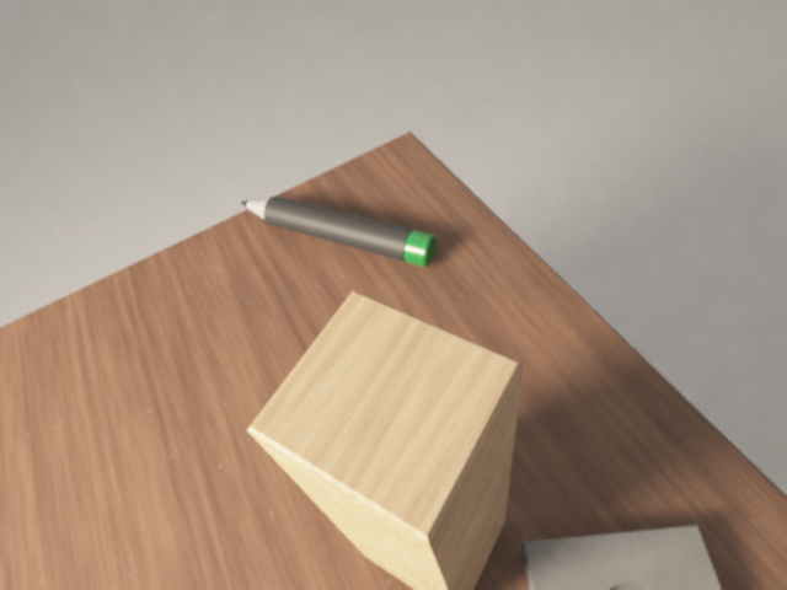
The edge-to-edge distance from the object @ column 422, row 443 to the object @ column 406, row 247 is 106 mm.
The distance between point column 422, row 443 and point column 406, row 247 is 190 mm.
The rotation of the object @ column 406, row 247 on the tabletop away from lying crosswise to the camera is 25°.
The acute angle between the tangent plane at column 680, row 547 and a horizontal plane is 0°.
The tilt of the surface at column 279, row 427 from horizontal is 0°.
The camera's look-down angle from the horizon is 53°.
